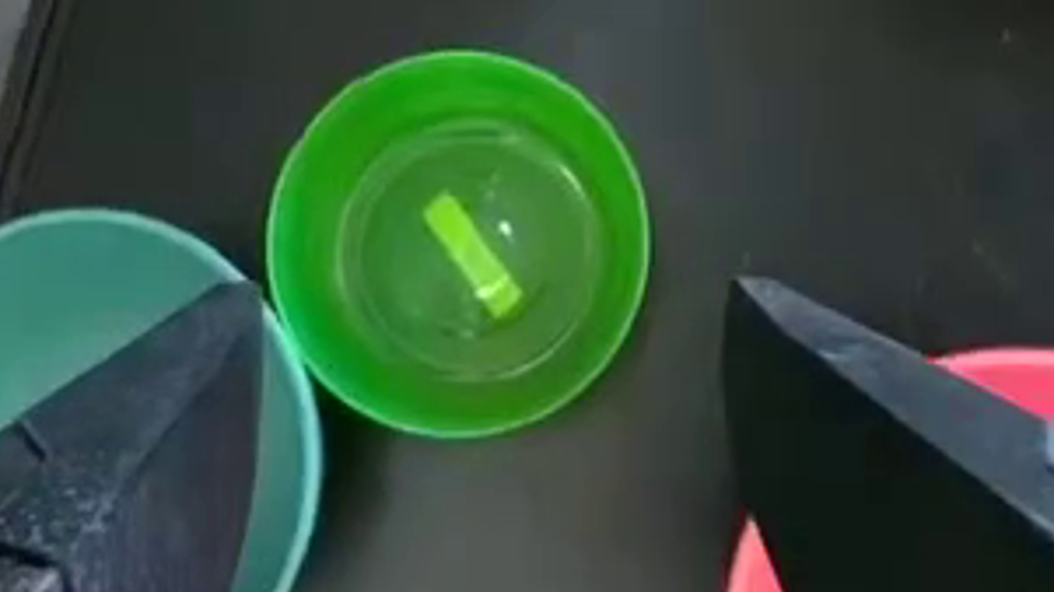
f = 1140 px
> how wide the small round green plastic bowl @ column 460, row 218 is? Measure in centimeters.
I'd estimate 12 centimeters.
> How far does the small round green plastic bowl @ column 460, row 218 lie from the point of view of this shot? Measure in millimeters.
Estimated at 394 millimeters.
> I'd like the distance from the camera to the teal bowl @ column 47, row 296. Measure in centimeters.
Depth: 37 centimeters.
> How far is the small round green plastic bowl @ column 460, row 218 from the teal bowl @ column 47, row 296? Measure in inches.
The distance is about 5 inches.
